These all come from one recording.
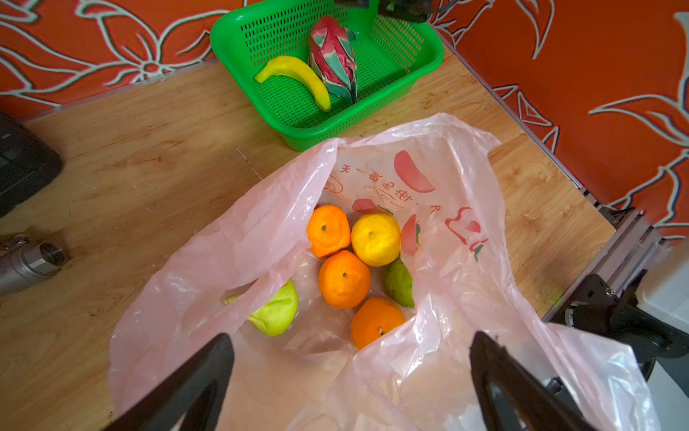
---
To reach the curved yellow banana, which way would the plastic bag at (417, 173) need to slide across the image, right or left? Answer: left
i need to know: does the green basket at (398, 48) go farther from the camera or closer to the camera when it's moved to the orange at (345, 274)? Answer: closer
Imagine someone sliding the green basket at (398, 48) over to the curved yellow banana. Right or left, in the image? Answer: left
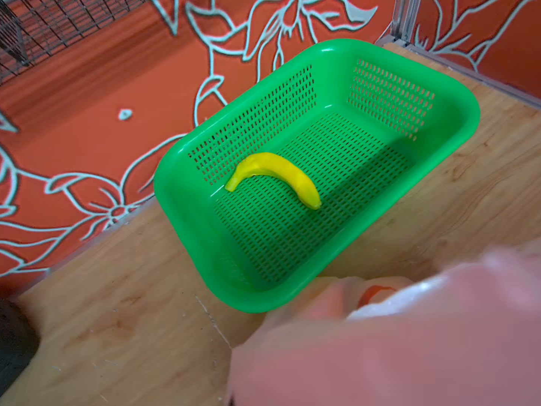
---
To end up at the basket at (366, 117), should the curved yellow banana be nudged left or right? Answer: right
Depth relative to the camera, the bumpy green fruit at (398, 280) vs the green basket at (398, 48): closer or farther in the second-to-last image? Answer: closer
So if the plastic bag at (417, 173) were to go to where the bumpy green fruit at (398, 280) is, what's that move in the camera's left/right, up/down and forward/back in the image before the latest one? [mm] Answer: left by 1 millimeter, down by 128 millimeters and forward by 87 millimeters
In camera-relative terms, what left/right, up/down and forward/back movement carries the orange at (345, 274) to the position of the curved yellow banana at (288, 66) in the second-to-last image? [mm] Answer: left by 114 millimeters, up by 346 millimeters and forward by 141 millimeters
